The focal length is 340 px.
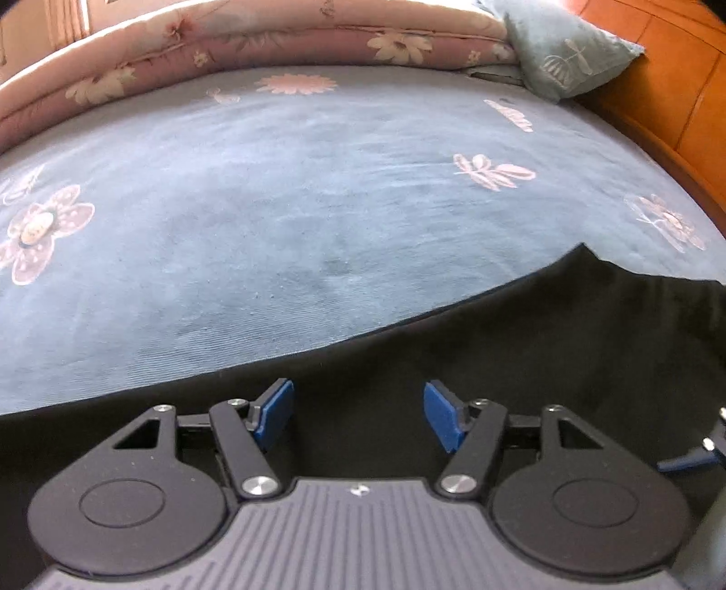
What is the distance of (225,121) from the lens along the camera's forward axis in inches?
15.19

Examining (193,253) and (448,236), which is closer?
(193,253)

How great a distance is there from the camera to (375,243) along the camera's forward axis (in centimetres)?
25.5

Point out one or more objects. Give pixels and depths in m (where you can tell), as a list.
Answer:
- black garment [497, 343]: 0.201 m
- pale blue pillow [567, 55]: 0.584 m
- folded pink floral quilt [271, 39]: 0.557 m
- orange wooden headboard [670, 68]
- blue flowered bed sheet [317, 204]: 0.278 m

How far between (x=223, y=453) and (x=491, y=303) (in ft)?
0.64

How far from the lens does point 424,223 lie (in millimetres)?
276

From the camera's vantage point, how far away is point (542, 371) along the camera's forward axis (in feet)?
0.63

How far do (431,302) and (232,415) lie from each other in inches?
6.43

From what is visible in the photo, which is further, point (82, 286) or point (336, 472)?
point (82, 286)

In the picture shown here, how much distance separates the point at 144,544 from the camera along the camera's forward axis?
3.8 cm

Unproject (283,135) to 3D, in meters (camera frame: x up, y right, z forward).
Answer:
(0.203, -0.093, 0.360)

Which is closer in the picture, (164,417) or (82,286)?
(164,417)

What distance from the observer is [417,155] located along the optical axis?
35.5cm

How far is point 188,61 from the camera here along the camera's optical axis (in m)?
0.53

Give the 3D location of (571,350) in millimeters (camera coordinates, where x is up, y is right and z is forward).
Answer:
(-31, 147, 202)

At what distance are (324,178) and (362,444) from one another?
244 millimetres

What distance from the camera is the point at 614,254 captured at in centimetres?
28.9

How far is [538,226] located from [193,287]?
0.31 m
